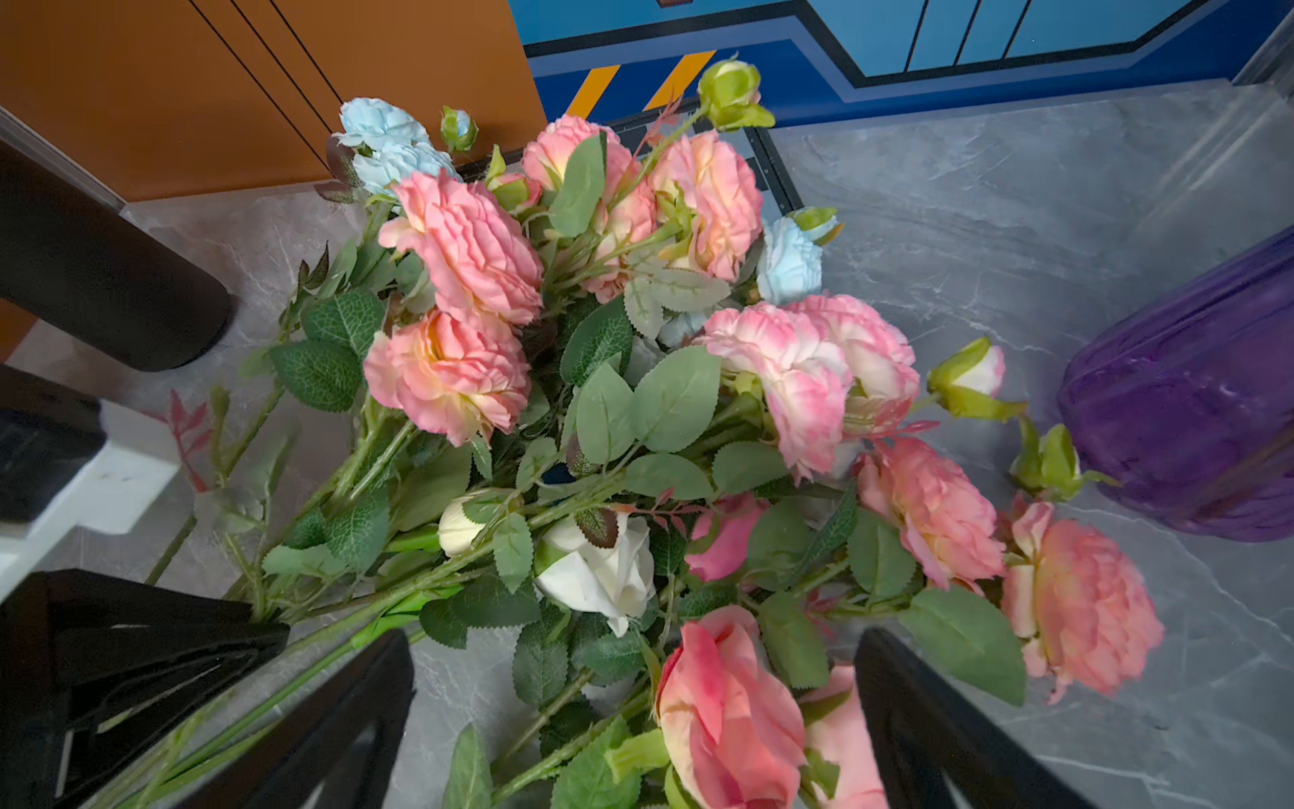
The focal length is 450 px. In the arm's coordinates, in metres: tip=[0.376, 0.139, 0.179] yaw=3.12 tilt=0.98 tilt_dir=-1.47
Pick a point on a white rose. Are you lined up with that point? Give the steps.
White rose: at (600, 580)
Spot straight below the gripper: (679, 658)
Offset right in the picture ≈ -0.036 m
Offset up in the picture ≈ 0.028 m
Picture right, in the arm's axes = (cos(yaw), sin(yaw)) = (cos(3.12), sin(3.12)) = (-1.000, 0.022)
Picture up, in the arm's axes = (-sin(yaw), cos(yaw)) = (-0.022, -1.000)
Move = offset right · picture right + offset up · picture up = -0.036 · (-1.000, 0.022) + 0.028 · (-0.022, -1.000) = (0.035, -0.029) m
Goal = tip + move = (0.376, 0.139) + (0.035, -0.029) = (0.411, 0.110) m
Length of the move = √(0.035² + (-0.029)²) = 0.045 m
Lined up (within 0.02 m)? 0.045 ≥ 0.02, so no
